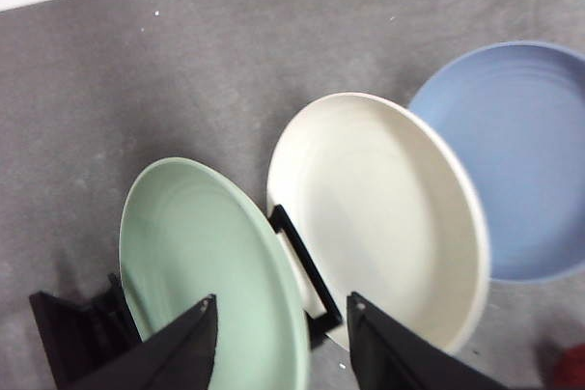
Input: Along the image's horizontal axis, which side of the jaws does the blue plate at (506, 103) fall on?
Output: right
Input: Hey, can you tell whether the gripper is left or right of the green plate at (195, 238) in this picture?
Output: right
Input: Relative to where the blue plate at (506, 103) is in the frame, is the green plate at (195, 238) up or down?
Output: down
Input: i'm wondering: would 26 inches forward leave the fingertips short of the blue plate at (506, 103)? Reply YES or NO.
Output: NO
